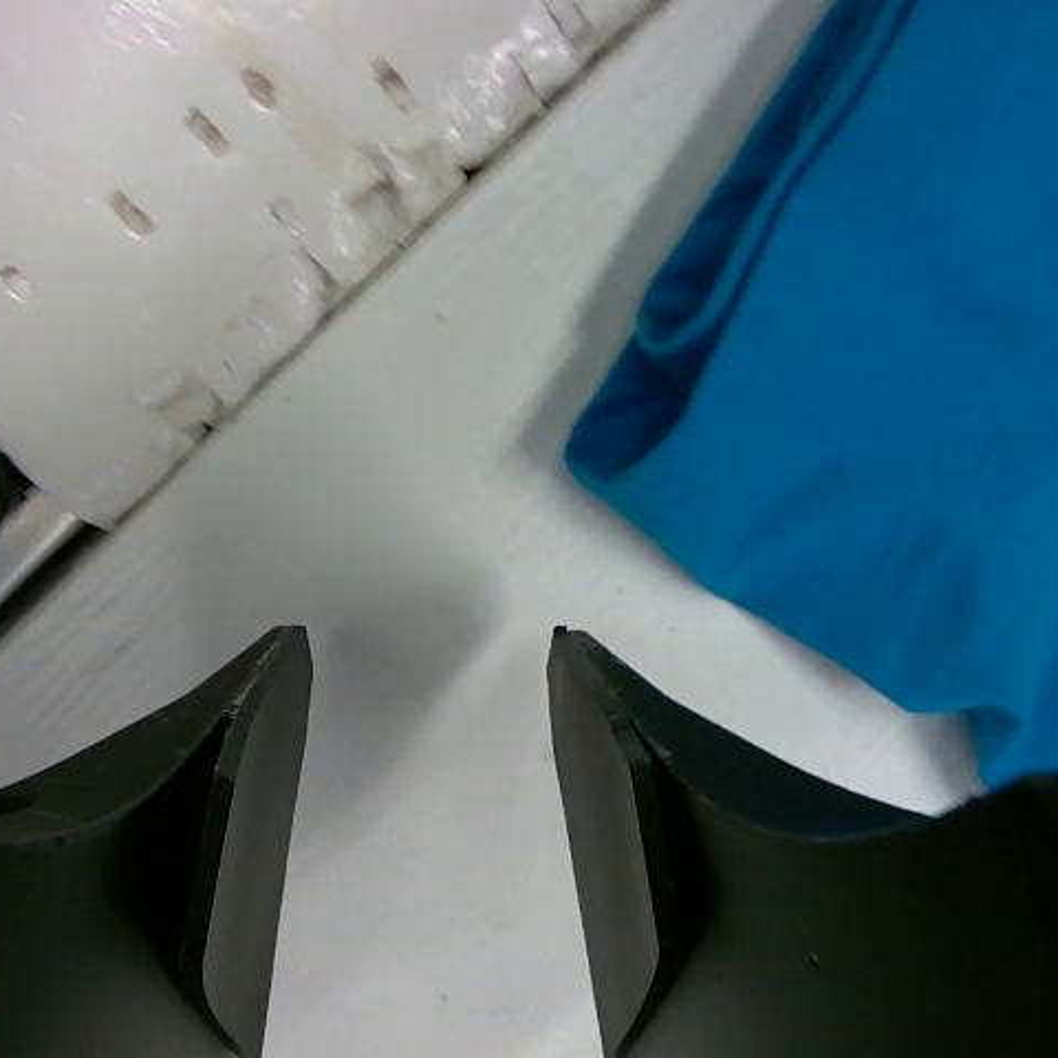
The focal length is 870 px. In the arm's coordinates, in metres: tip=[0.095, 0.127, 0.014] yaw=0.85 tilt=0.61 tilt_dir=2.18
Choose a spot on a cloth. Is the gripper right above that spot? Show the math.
Cloth: pixel (865, 408)
Where the gripper would land: (411, 614)
Offset right in the picture ≈ 0.086 m
Offset up in the picture ≈ 0.037 m
Picture right, in the arm's axes = (cos(yaw), sin(yaw)) = (cos(0.85), sin(0.85)) = (0.660, 0.751)
Picture up, in the arm's axes = (-sin(yaw), cos(yaw)) = (-0.751, 0.660)
Move = offset right * picture right + offset up * picture up = 0.086 * (0.660, 0.751) + 0.037 * (-0.751, 0.660) = (0.029, 0.089) m
Goal = tip + move = (0.095, 0.127) + (0.029, 0.089) = (0.124, 0.216) m
Distance to move = sqrt(0.029^2 + 0.089^2) = 0.094 m
Lined up (within 0.02 m)? 0.094 >= 0.02, so no
